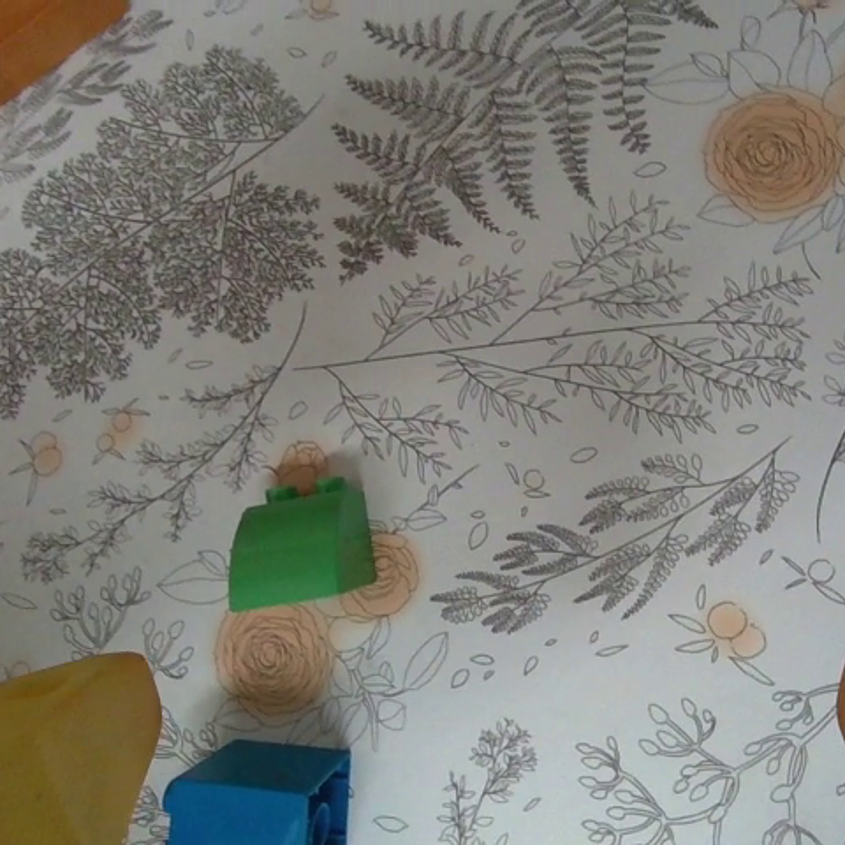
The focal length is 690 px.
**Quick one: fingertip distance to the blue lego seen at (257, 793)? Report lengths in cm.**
12.0 centimeters.

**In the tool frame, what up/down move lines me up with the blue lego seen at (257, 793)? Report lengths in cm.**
9.0 centimeters down.

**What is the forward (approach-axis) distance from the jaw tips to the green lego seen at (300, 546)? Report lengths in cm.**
8.6 centimeters.

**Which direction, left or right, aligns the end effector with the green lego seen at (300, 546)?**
Left.

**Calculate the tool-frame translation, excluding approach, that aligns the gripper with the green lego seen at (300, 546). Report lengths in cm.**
5.3 centimeters left, 3.8 centimeters down.

